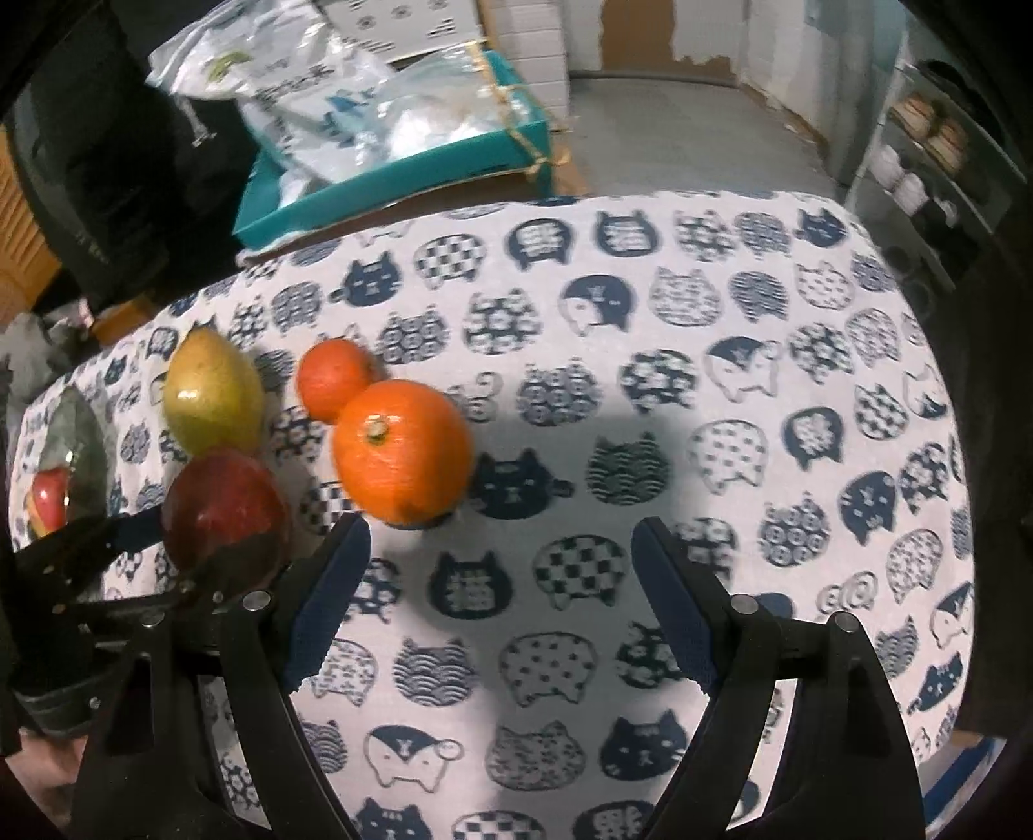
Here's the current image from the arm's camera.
I'm about to grab the orange at pixel column 403, row 441. How wide is it, in millimetres?

Approximately 58 mm.

whats closer to the camera the red apple at pixel column 224, row 497 or the yellow fruit at pixel column 213, row 389

The red apple.

Depth reading at the orange at pixel column 403, row 441, in millimetres?

Approximately 148 mm.

What is the direct line distance between the yellow fruit at pixel column 213, row 389 and the red apple at pixel column 224, row 497, in millimetres?

Approximately 64 mm.

